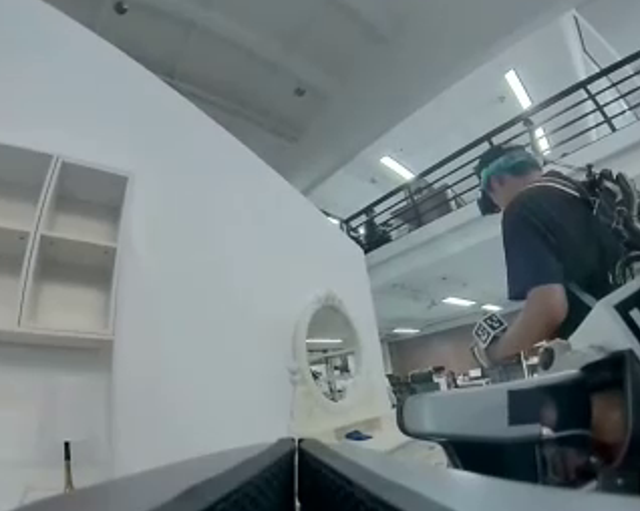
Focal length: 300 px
Question: If I'm looking through this camera, how far away is the spot at pixel (482, 304) in feet? Roughly is fine.
Answer: 21 ft

Question: By how much does the camera's distance to the spot at pixel (381, 232) exceed its distance to the spot at pixel (349, 377) in feet? Roughly is fine.
Answer: 11 ft

Question: For the log: distance between the spot at pixel (482, 304) and the spot at pixel (381, 232) in feet? Roughly is fine.
Answer: 11 ft

Question: the depth at the spot at pixel (419, 115) in feet? Roughly is fine.
Answer: 18 ft

Question: which one is more distant the spot at pixel (361, 304) or the spot at pixel (449, 55)
Answer: the spot at pixel (449, 55)

Question: what is distance of the spot at pixel (214, 47) to the camera
Report lengths in feet. Roughly is fine.
Answer: 14 ft

